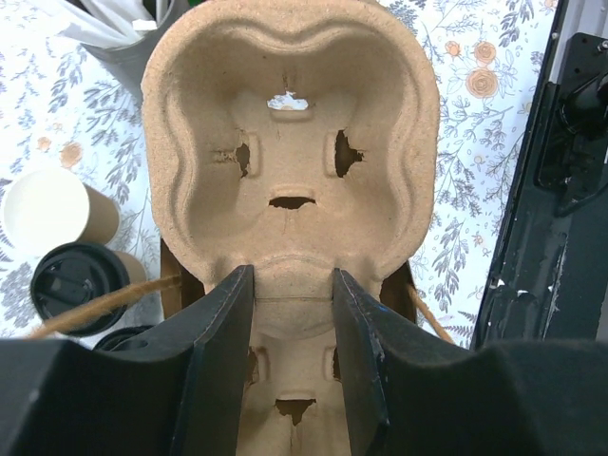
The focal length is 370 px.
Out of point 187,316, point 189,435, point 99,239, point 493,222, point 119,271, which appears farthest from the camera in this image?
point 493,222

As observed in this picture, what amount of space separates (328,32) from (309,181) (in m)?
0.067

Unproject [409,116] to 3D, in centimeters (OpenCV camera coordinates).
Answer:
(4.0, -4.0, 13.1)

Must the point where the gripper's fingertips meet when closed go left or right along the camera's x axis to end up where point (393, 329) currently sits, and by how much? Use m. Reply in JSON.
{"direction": "right", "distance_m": 0.024}

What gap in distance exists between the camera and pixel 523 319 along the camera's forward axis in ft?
1.385

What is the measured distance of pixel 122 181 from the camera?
45.1cm

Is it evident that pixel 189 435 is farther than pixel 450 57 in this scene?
No

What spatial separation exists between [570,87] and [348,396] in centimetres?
51.5

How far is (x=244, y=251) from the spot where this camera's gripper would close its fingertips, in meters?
0.022

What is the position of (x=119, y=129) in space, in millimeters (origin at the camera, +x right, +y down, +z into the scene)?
(-220, -126, 458)

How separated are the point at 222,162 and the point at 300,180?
3.8cm

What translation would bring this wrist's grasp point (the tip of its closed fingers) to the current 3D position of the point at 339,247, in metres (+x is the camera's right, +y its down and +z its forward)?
(0.019, -0.012, 0.001)

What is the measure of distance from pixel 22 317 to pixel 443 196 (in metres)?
0.519

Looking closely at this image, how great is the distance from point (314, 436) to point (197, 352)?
147mm

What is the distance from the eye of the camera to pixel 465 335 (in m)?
0.421

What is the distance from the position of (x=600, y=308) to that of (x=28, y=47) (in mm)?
766

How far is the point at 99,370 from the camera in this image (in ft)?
0.128

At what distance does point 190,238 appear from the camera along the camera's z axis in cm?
14.0

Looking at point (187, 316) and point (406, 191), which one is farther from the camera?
point (406, 191)

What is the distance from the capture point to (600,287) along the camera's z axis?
1.383 ft

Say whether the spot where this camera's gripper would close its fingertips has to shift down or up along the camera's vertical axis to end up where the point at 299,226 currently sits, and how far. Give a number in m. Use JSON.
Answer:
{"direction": "up", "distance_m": 0.020}

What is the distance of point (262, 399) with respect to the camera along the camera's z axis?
0.195 m

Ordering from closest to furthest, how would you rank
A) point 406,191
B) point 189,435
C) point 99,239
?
point 189,435 < point 406,191 < point 99,239

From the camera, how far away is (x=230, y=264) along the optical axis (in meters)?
0.148

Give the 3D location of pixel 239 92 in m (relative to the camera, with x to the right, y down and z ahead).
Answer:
(-0.024, -0.059, 0.158)

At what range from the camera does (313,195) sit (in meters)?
0.173
